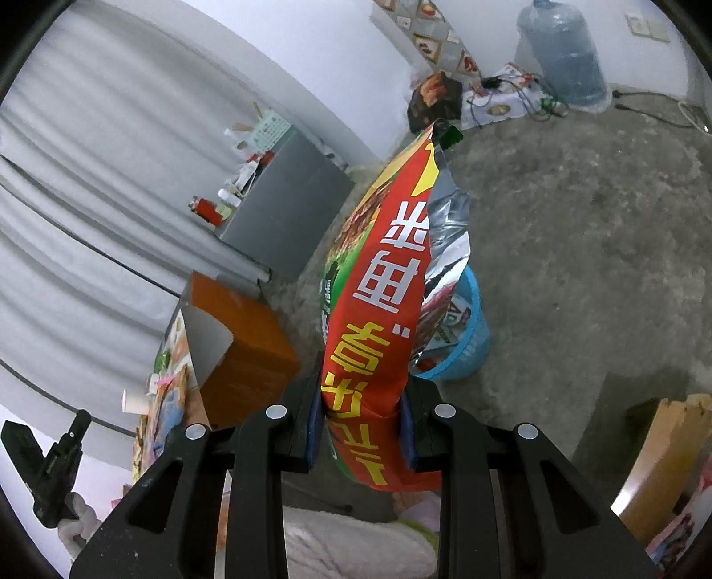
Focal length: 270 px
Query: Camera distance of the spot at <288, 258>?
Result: 116.4 cm
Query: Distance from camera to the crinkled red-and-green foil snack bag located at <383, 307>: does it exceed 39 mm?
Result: yes
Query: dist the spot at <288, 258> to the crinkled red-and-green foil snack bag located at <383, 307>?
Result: 114.2 cm
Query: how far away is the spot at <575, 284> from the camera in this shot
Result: 50.8 cm
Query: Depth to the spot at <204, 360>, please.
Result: 69.4 cm
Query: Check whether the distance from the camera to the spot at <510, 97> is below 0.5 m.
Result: no
